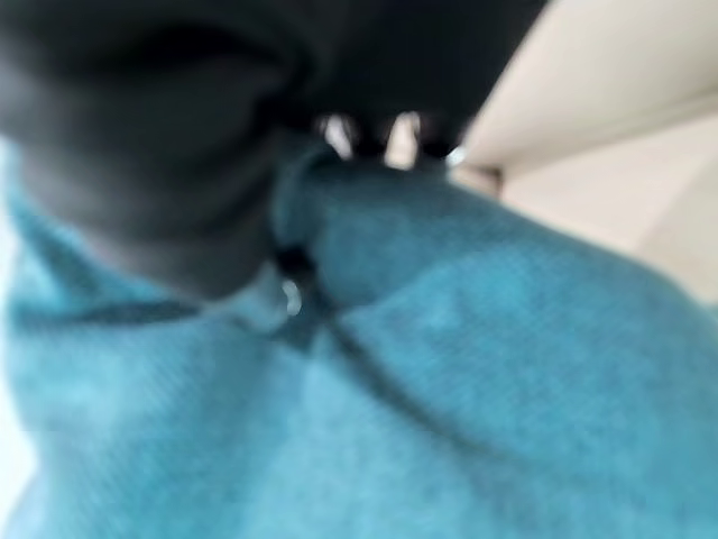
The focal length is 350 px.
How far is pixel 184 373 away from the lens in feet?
0.27

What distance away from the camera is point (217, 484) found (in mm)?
81

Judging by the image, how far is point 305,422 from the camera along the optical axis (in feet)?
0.28

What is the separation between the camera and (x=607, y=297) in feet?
0.26

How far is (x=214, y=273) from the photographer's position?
69 mm

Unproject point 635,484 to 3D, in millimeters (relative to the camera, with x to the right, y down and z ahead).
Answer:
(62, 42, 75)

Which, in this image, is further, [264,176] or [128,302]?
[128,302]

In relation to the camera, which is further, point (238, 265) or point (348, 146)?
point (348, 146)

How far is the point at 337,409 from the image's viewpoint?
8.4 centimetres

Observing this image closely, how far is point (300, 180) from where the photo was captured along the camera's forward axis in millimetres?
86

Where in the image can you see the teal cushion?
(448, 393)

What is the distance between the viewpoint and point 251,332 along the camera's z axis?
8.9cm

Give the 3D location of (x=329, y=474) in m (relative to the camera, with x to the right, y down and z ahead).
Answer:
(-0.003, 0.043, 0.082)

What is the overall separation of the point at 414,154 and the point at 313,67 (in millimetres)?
66

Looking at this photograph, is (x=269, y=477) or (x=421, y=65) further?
(x=269, y=477)

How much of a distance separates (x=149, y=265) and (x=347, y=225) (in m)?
0.04

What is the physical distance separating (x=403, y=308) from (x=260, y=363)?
0.126 feet

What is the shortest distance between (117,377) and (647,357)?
0.12 meters
